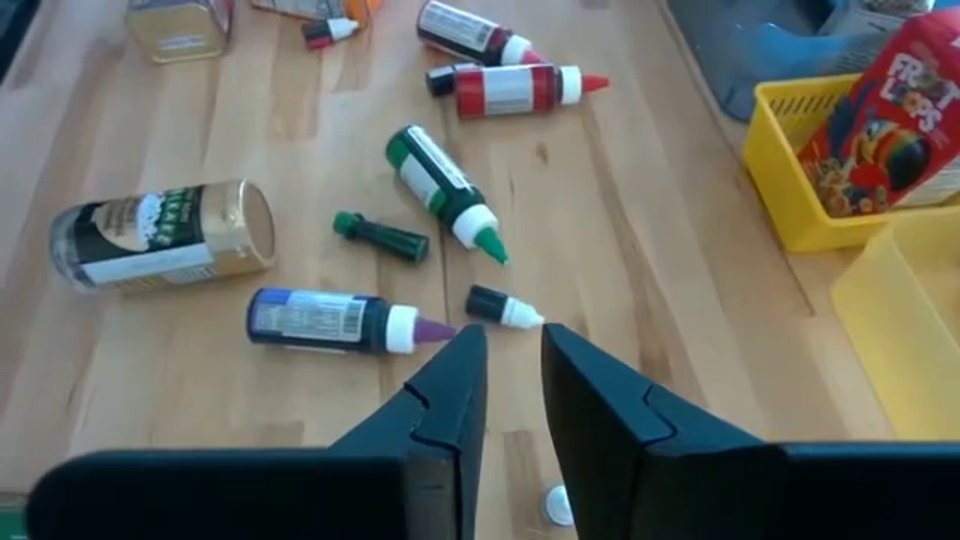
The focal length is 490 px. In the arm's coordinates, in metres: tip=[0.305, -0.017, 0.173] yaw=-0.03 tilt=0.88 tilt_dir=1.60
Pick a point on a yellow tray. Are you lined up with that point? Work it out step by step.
Yellow tray: pixel (897, 285)
Spot straight below the gripper: (517, 463)
Gap right in the picture ~ 0.201 m
Gap up in the picture ~ 0.079 m
Picture right, in the arm's axes = (cos(yaw), sin(yaw)) = (cos(-0.03), sin(-0.03)) = (1.000, -0.030)
Picture up, in the arm's axes = (-sin(yaw), cos(yaw)) = (0.030, 1.000)
Move = gap right * picture right + gap up * picture up = 0.201 * (1.000, -0.030) + 0.079 * (0.030, 1.000) = (0.203, 0.073) m
Goal = tip + move = (0.305, -0.017) + (0.203, 0.073) = (0.508, 0.056) m
Distance to move = sqrt(0.203**2 + 0.073**2) = 0.216 m
Lined up (within 0.02 m)? 0.216 >= 0.02, so no
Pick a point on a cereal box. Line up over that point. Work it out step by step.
Cereal box: pixel (878, 155)
Spot straight below the gripper: (517, 463)
Gap right in the picture ~ 0.218 m
Gap up in the picture ~ 0.161 m
Picture right, in the arm's axes = (cos(yaw), sin(yaw)) = (cos(-0.03), sin(-0.03)) = (1.000, -0.030)
Picture up, in the arm's axes = (-sin(yaw), cos(yaw)) = (0.030, 1.000)
Move = gap right * picture right + gap up * picture up = 0.218 * (1.000, -0.030) + 0.161 * (0.030, 1.000) = (0.223, 0.154) m
Goal = tip + move = (0.305, -0.017) + (0.223, 0.154) = (0.528, 0.137) m
Distance to move = sqrt(0.223**2 + 0.154**2) = 0.271 m
Already lined up (within 0.02 m)? 0.271 >= 0.02, so no
